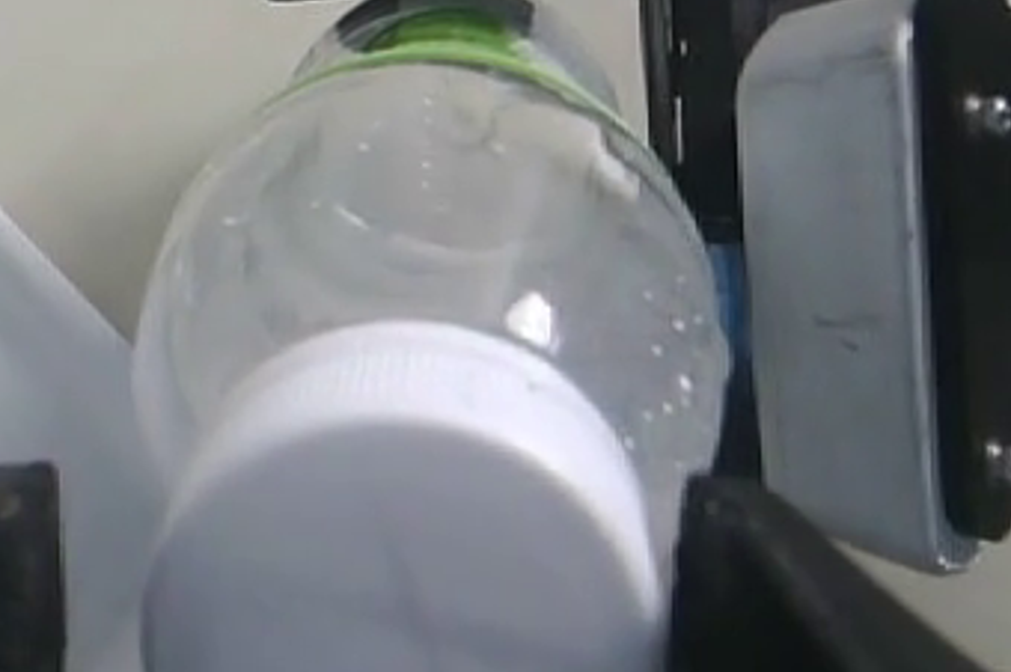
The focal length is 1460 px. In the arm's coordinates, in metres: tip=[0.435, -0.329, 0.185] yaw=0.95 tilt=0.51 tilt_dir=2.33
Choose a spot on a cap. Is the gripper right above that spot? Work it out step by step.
Cap: pixel (408, 628)
Where the gripper would land: (390, 579)
Error right in the picture ~ -0.002 m
Error up in the picture ~ -0.001 m
Picture right, in the arm's axes = (cos(yaw), sin(yaw)) = (cos(0.95), sin(0.95)) = (0.582, 0.813)
Picture up, in the arm's axes = (-sin(yaw), cos(yaw)) = (-0.813, 0.582)
Move = error right * picture right + error up * picture up = -0.002 * (0.582, 0.813) + (-0.001) * (-0.813, 0.582) = (0.000, -0.002) m
Target = tip + move = (0.435, -0.329) + (0.000, -0.002) = (0.435, -0.331) m
Distance to move = sqrt(0.000**2 + (-0.002)**2) = 0.002 m
Lined up (within 0.02 m)? 0.002 < 0.02, so yes
